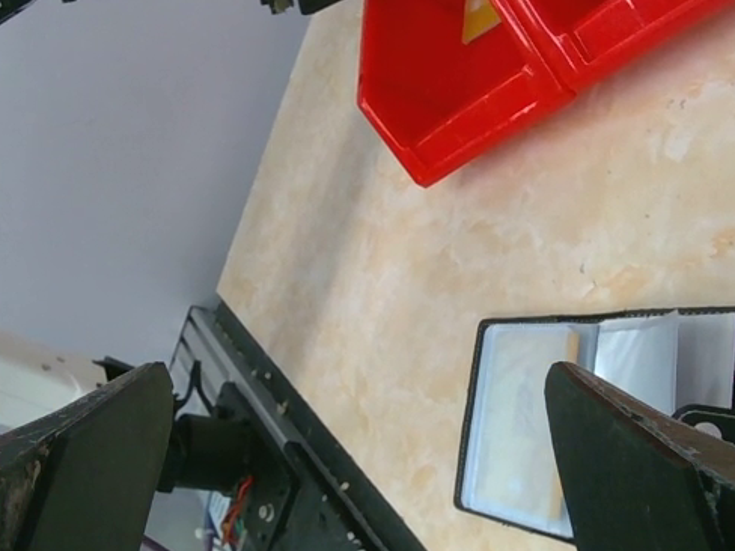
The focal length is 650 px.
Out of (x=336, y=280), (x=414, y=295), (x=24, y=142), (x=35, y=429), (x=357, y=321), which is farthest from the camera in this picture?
(x=24, y=142)

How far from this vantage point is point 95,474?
0.106 meters

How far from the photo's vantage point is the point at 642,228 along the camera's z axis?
298 mm

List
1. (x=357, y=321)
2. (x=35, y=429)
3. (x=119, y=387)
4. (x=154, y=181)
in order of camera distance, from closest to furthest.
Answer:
(x=35, y=429) < (x=119, y=387) < (x=357, y=321) < (x=154, y=181)

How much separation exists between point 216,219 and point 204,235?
1.02 inches

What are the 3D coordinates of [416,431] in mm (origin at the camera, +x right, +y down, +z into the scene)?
(30, 96, 399)

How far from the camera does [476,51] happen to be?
44.0 cm

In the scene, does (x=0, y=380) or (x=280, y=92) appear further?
(x=280, y=92)

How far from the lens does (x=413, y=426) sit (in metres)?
0.402

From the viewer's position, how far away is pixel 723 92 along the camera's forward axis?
280 millimetres

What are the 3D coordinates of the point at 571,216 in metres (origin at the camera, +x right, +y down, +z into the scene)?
(0.106, -0.031, 0.337)

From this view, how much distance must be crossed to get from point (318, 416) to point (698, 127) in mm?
334

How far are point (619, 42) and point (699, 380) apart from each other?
5.85 inches

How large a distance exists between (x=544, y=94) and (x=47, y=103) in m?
0.597

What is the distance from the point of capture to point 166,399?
143mm

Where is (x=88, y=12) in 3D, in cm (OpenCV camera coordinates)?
(-30.3, -28.5, 70.9)

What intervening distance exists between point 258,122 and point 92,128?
193mm

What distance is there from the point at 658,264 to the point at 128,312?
679mm

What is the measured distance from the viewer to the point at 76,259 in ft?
2.522

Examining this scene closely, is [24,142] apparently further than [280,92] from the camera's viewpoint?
No

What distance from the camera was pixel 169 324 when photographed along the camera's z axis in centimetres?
83.9

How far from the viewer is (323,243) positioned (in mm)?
573

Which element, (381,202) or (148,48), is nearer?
(381,202)
